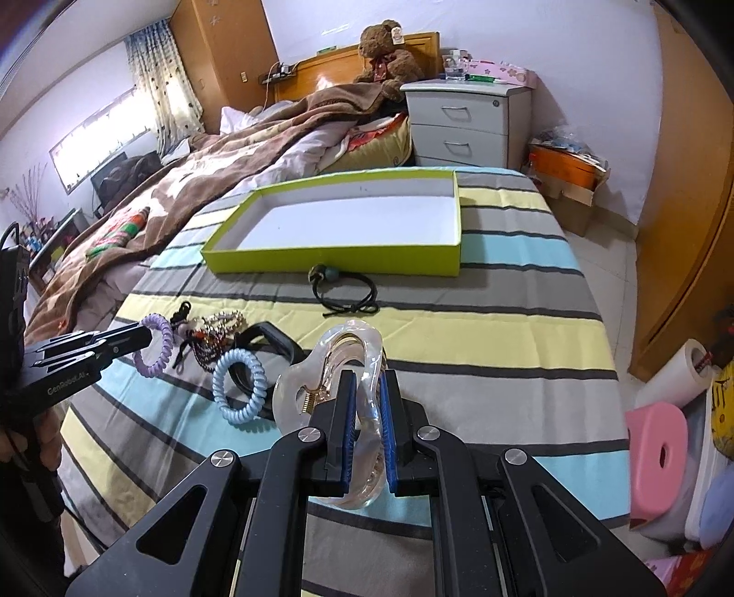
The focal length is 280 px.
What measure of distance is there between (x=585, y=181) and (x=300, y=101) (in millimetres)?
1326

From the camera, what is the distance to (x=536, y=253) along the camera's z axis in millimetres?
227

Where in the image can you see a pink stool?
(661,459)

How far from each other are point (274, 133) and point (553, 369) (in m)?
1.308

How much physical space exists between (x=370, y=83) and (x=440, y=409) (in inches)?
52.01

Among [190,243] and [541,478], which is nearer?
[541,478]

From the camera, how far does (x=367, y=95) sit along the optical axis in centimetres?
95.4

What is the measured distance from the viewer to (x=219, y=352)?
0.217m

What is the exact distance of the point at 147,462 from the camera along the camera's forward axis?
157mm

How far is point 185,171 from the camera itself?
103.3 centimetres

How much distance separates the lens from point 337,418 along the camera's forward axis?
0.083m

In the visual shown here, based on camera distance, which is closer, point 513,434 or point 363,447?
point 363,447

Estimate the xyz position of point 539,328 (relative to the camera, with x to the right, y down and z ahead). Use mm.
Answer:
(128, 15, 178)

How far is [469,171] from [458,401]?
1.096 ft

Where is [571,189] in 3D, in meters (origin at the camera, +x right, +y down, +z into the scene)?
(0.804, -0.464, 0.811)

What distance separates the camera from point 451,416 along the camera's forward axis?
155 mm

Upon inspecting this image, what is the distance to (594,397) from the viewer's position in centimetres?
13.4

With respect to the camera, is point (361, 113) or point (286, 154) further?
point (361, 113)
